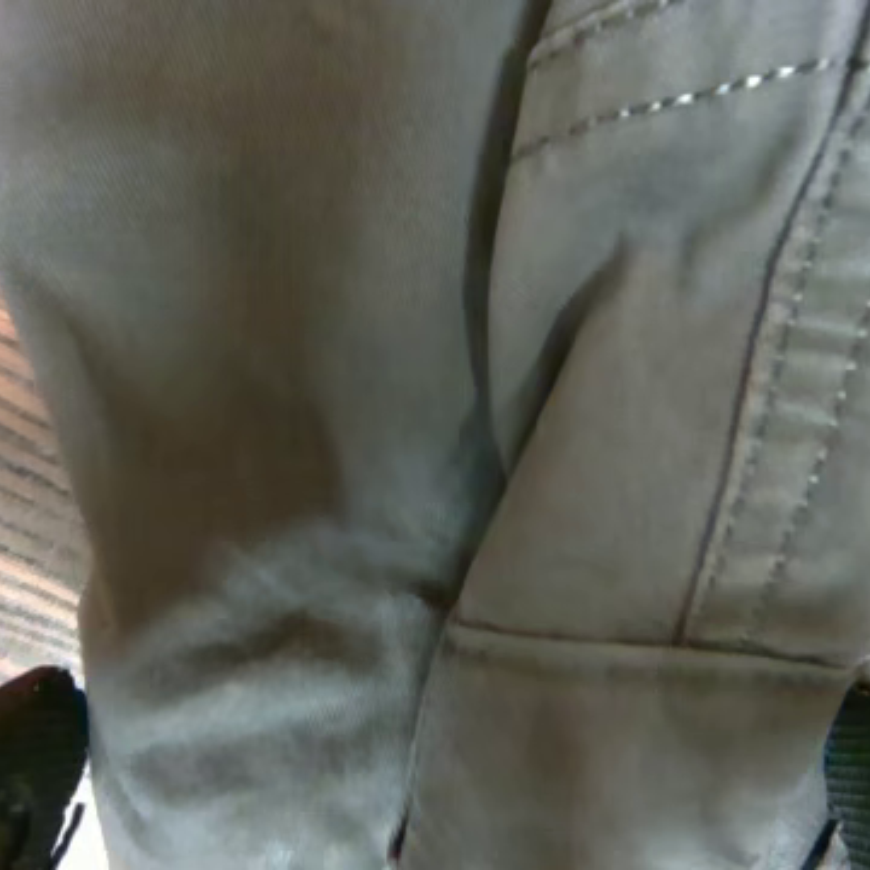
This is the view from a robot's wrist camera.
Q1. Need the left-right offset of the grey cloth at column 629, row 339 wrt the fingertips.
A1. right by 18 mm

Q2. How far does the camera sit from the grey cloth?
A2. 81 mm

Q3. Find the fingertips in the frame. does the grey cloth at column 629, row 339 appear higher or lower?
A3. higher

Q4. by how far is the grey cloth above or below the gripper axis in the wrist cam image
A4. up by 46 mm

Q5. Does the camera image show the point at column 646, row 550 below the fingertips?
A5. no

